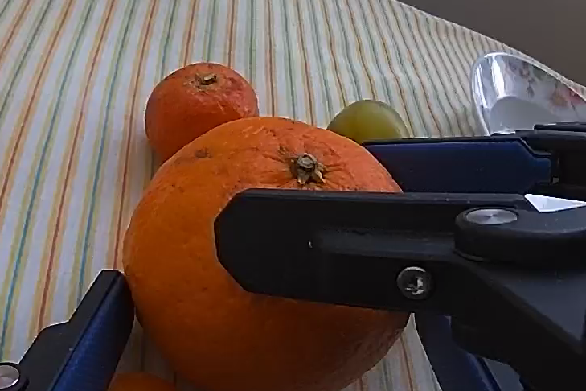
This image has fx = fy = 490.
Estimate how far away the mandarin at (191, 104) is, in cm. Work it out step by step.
True size ≈ 3.6 cm
Opposite edges: (145, 128), (244, 78)
Size in pixels = √((244 − 145)² + (128 − 78)²) = 111 px
Depth = focal length × true size ÷ size in pixels = 490 × 3.6 ÷ 111 = 15.9 cm
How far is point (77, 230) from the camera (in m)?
0.13
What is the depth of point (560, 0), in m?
0.55
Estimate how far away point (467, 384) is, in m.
0.08
